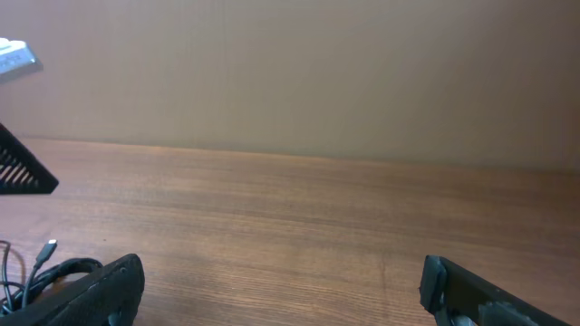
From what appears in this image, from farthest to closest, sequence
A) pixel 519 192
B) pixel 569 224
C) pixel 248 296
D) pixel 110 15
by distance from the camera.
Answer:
pixel 110 15, pixel 519 192, pixel 569 224, pixel 248 296

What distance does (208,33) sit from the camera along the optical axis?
1.866 feet

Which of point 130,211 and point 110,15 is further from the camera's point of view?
point 110,15

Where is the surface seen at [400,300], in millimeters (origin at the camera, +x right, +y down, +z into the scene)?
(117, 143, 303)

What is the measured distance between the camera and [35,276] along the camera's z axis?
32.1 cm

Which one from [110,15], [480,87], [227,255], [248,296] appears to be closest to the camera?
[248,296]

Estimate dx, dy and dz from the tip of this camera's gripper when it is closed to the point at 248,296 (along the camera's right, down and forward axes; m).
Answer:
(-0.040, 0.106, 0.211)

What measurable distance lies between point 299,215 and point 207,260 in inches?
5.79

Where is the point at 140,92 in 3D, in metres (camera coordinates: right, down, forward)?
(-0.322, -0.153, 0.641)

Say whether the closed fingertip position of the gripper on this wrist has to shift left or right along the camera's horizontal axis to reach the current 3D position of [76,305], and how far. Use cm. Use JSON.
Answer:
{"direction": "left", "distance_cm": 4.7}

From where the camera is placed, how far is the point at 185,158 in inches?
24.26

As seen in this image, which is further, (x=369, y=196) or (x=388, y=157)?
(x=388, y=157)

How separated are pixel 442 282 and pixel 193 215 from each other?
15.59 inches

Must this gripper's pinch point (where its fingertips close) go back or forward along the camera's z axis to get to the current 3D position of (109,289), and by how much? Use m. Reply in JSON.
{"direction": "back", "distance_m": 0.019}

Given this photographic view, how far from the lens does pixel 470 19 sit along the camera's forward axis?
495mm

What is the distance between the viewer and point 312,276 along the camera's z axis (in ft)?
1.090

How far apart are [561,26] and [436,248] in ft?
1.425

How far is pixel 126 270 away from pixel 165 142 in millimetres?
650

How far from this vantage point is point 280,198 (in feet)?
1.571

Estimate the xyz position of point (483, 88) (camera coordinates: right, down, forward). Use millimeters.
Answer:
(362, -137, 537)

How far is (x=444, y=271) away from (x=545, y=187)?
59.5cm

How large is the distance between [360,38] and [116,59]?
1.645 feet

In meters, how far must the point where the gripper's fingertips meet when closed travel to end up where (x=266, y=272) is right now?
0.260

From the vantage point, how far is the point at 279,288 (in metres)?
0.316

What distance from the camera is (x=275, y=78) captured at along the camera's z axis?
0.586 m

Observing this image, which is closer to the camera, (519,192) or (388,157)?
(519,192)

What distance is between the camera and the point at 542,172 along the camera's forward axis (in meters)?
0.569
